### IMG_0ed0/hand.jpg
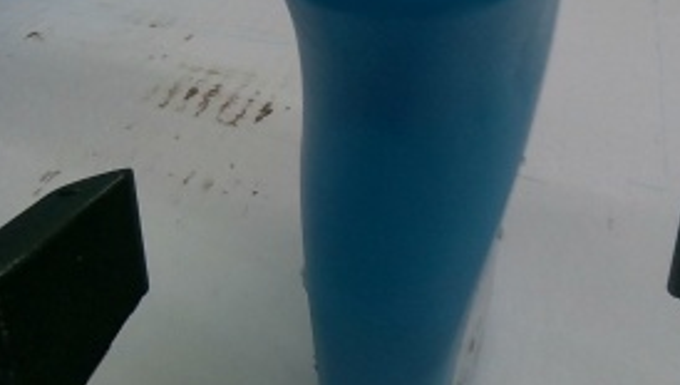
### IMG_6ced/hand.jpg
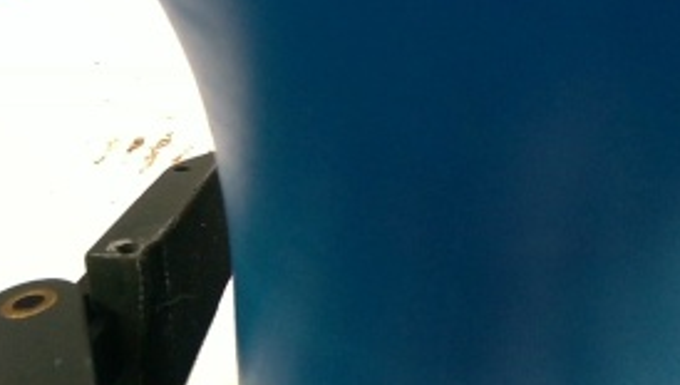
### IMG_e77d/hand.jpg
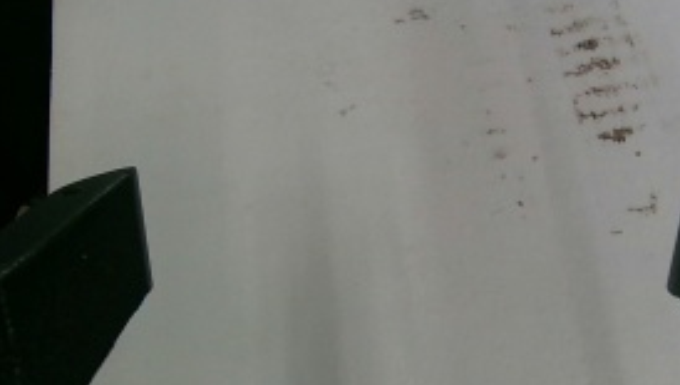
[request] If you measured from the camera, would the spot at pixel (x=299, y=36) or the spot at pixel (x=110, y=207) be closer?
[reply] the spot at pixel (x=110, y=207)
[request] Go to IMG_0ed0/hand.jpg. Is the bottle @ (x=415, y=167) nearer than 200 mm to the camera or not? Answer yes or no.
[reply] yes
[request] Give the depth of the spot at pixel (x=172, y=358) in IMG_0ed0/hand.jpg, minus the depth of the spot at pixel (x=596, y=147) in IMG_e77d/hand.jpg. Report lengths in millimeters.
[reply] -42 mm
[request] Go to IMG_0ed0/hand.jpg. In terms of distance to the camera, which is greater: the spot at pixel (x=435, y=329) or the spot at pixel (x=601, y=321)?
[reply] the spot at pixel (x=601, y=321)
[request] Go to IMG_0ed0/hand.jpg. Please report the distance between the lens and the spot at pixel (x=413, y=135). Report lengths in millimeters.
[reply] about 83 mm
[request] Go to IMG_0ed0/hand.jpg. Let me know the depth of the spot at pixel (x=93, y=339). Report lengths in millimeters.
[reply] about 79 mm
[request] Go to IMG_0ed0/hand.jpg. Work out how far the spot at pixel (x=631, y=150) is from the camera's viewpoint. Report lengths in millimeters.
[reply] about 245 mm
